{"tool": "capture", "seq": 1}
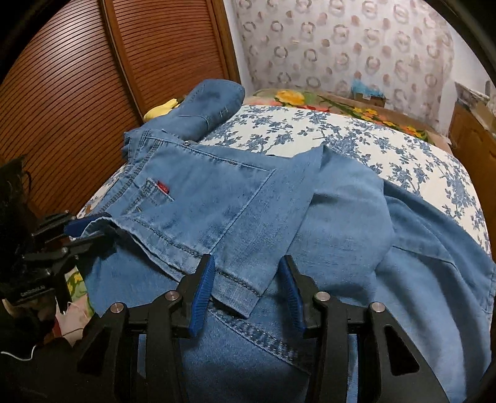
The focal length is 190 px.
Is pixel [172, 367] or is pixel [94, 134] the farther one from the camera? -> I'd go with pixel [94, 134].
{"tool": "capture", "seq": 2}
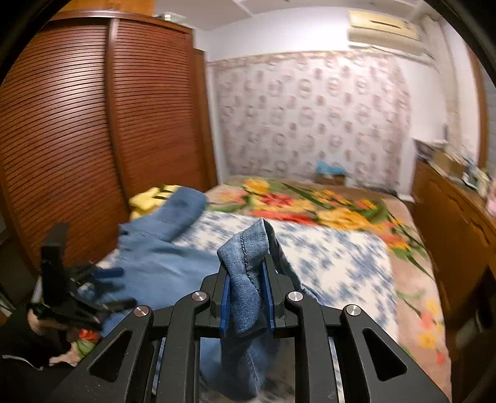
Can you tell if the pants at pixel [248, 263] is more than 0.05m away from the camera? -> yes
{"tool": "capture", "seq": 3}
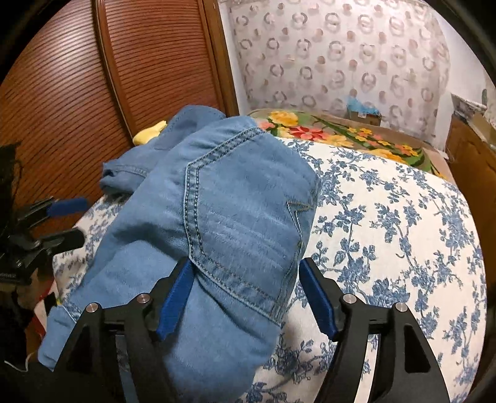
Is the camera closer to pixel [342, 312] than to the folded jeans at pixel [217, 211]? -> yes
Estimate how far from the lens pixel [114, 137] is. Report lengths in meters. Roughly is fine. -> I'd estimate 0.64m.
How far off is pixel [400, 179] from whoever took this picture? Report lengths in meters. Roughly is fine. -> It's 0.26m away.
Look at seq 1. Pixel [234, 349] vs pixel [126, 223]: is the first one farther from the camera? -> no
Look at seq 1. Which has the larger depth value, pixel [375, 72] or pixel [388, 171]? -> Pixel [375, 72] is further.
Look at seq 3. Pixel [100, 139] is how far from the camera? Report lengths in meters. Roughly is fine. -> I'd say 0.58m.
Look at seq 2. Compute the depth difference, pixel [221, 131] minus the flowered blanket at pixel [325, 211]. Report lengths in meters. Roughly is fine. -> 1.14m.
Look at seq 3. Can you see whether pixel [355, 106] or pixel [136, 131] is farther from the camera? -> Pixel [355, 106] is more distant.
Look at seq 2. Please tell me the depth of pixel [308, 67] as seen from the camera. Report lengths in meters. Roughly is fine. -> I'd estimate 1.49m.
